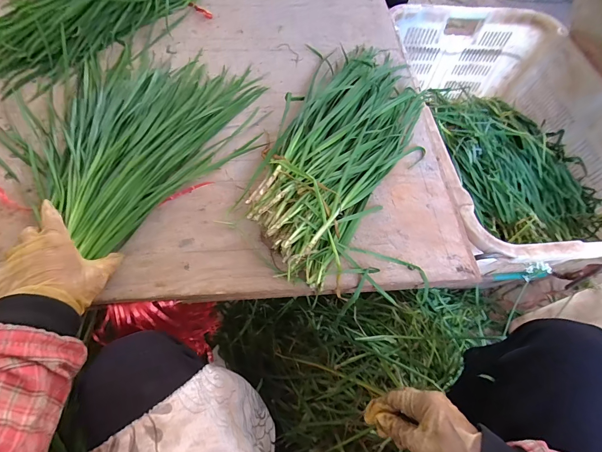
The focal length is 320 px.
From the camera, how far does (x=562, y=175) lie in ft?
2.42

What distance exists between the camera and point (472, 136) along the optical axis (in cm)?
76.7

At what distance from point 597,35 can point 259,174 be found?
0.74 meters

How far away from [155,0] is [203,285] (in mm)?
547

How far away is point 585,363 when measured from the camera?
33.1 centimetres

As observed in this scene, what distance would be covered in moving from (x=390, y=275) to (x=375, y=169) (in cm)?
15.4

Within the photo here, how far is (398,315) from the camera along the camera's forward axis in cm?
62.1

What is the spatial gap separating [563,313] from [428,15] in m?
0.73

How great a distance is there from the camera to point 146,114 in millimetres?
483

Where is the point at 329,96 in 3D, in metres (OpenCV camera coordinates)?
(0.044, -0.202, 0.494)

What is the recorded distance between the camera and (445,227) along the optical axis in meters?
0.45

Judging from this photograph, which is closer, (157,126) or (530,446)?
(530,446)

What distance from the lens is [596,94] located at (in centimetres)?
68.4

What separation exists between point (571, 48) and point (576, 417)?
81.6 centimetres

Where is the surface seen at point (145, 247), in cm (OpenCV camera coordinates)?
(-19.8, 2.7, 40.1)

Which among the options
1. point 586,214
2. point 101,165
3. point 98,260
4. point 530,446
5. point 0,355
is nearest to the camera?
point 0,355

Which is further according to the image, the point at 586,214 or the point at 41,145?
the point at 586,214

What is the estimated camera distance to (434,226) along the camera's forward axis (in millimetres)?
445

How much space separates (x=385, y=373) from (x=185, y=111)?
52.0cm

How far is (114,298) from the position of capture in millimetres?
370

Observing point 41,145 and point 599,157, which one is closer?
point 41,145

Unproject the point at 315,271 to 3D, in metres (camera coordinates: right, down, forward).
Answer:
(0.019, 0.056, 0.387)

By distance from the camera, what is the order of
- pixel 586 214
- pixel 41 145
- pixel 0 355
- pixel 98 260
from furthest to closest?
pixel 586 214
pixel 41 145
pixel 98 260
pixel 0 355
